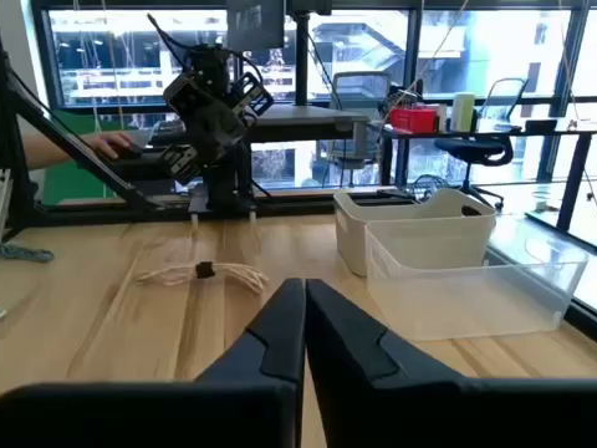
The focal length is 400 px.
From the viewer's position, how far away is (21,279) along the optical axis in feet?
1.664

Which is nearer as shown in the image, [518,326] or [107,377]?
[107,377]

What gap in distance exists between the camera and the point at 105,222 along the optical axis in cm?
71.7

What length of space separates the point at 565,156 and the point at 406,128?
2445 millimetres

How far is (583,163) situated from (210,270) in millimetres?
3253

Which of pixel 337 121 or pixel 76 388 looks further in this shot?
pixel 337 121

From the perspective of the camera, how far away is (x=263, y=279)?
52.2cm

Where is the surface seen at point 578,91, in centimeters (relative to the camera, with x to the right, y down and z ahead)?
(258.1, -122.4, 388.3)

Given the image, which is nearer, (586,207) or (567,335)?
(567,335)

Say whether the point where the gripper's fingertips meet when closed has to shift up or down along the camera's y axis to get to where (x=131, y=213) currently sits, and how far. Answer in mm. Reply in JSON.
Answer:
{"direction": "up", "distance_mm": 38}

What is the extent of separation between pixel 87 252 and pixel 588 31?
4610mm

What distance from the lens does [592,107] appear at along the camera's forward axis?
3.916 metres

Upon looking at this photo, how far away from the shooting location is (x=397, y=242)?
20.02 inches

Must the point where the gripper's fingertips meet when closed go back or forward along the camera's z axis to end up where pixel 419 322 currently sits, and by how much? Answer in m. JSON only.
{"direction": "forward", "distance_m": 0.291}

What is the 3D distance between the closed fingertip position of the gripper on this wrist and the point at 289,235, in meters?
0.566

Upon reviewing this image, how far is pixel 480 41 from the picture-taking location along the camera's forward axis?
142.93 inches

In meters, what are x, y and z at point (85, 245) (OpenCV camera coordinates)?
(-0.342, 0.035, 0.620)

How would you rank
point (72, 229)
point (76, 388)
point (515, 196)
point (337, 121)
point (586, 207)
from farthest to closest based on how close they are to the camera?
point (515, 196), point (586, 207), point (337, 121), point (72, 229), point (76, 388)

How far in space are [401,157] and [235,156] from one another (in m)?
3.024

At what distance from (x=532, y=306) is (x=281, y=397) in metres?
0.445

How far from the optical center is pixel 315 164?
11.536ft

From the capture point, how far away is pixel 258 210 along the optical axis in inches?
29.76

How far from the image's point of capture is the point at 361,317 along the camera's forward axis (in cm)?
8.0

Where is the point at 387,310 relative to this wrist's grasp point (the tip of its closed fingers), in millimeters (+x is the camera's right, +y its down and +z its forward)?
(94, 77, 342)

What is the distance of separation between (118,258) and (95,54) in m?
3.293

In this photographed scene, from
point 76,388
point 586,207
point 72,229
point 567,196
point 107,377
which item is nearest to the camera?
point 76,388

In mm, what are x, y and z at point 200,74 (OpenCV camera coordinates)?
(-146, -224, 592)
